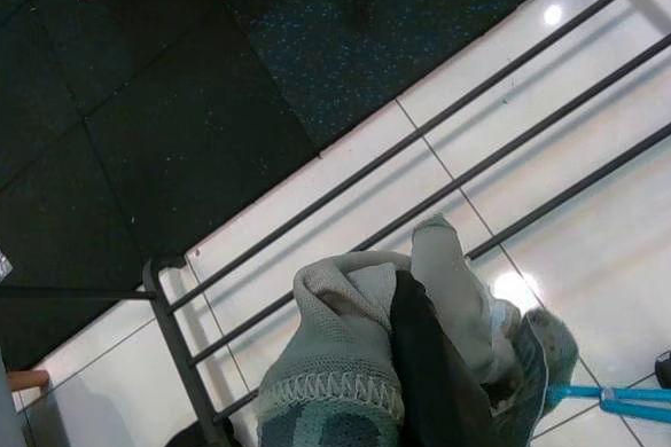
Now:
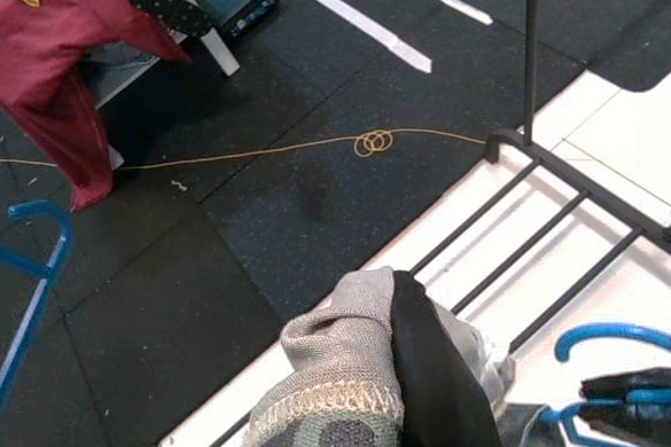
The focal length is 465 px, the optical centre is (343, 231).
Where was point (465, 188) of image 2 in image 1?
[546, 2]
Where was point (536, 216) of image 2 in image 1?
[627, 45]
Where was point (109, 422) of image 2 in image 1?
[135, 229]
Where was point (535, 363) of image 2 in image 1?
[586, 214]
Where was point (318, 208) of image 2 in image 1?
[363, 14]
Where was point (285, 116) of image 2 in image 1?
out of view
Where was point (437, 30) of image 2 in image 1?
out of view
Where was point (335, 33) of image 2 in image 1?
out of view
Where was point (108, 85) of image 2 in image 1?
out of view
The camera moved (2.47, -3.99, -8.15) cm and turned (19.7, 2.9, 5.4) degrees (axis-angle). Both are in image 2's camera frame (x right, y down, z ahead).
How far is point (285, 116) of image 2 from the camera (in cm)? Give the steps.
Match in image 1: out of view, so can't triangulate
Depth ≈ 123.1 cm
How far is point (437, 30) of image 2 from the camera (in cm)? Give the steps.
Match in image 1: out of view, so can't triangulate
Depth ≈ 119.6 cm
